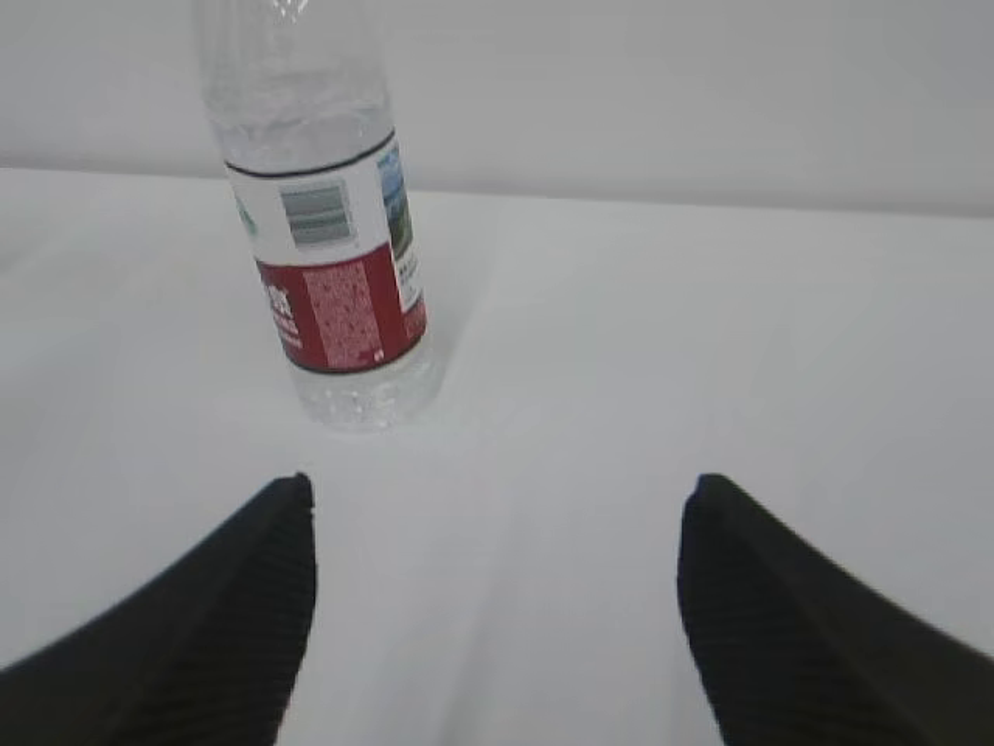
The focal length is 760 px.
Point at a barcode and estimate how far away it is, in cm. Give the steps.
Location: (316, 209)
Opposite edges: (287, 220), (348, 208)
Size in pixels = √((348 − 287)² + (220 − 208)²) = 62 px
Actual size ≈ 2.1 cm
Depth = focal length × actual size / size in pixels = 760 × 2.1 / 62 = 25.7 cm
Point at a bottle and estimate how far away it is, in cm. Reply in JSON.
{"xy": [291, 70], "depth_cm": 24.7}
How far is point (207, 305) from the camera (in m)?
0.426
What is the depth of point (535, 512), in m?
0.284
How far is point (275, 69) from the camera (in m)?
0.245
